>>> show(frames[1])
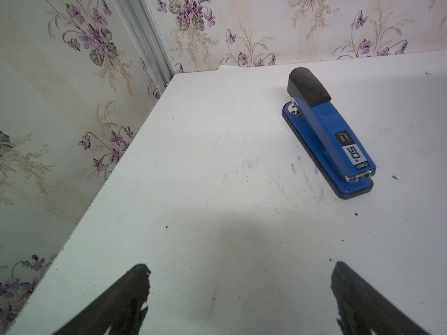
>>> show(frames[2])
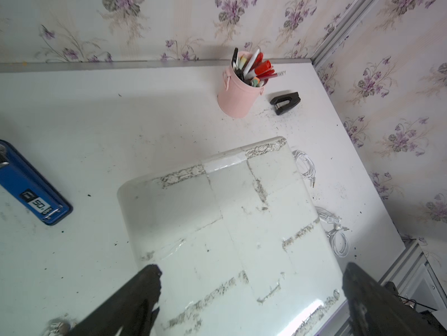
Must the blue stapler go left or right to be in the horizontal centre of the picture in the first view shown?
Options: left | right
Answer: left
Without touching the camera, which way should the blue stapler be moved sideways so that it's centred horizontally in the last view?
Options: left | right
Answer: right
